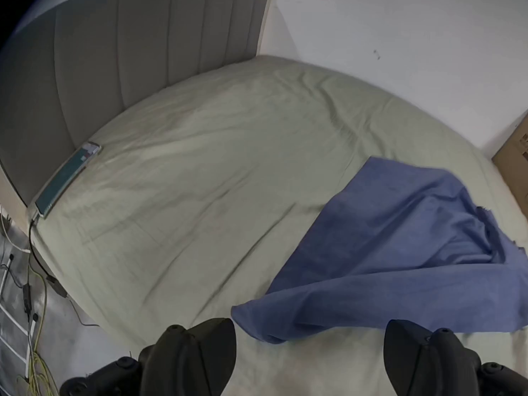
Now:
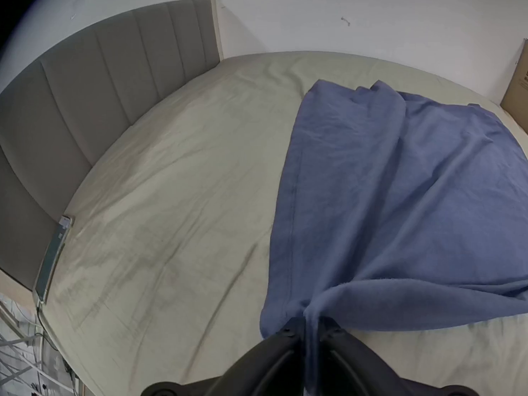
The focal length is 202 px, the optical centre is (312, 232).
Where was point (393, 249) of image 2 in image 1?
[385, 231]
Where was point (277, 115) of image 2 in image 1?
[311, 121]
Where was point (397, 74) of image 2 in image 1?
[406, 114]
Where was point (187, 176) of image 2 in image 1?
[237, 143]
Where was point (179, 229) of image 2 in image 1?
[229, 179]
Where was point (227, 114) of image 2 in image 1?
[269, 106]
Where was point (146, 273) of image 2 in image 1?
[192, 204]
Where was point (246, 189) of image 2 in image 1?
[287, 167]
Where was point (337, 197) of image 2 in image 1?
[352, 190]
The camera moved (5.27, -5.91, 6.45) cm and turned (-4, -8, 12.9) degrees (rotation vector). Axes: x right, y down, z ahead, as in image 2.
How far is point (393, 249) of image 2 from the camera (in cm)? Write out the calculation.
In image 1: (385, 231)
Lens distortion: small
With the camera's turn undone = (385, 231) rotated by (4, 8, -12.9) degrees = (415, 196)
Shift in y = 196 - 249 = -53 px
Pixels from centre = 196 - 232 = -36 px
Depth = (focal length * move down - pixels from centre * move ahead) / shift = (202 * (-5.91) - (-36) * 6.45) / (-53) = (-1193.82 - (-232.2)) / (-53) = -961.62 / (-53) = 18.1 cm
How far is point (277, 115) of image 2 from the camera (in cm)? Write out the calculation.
In image 1: (311, 121)
Lens distortion: too large to triangulate
Estimated depth: about 29.6 cm
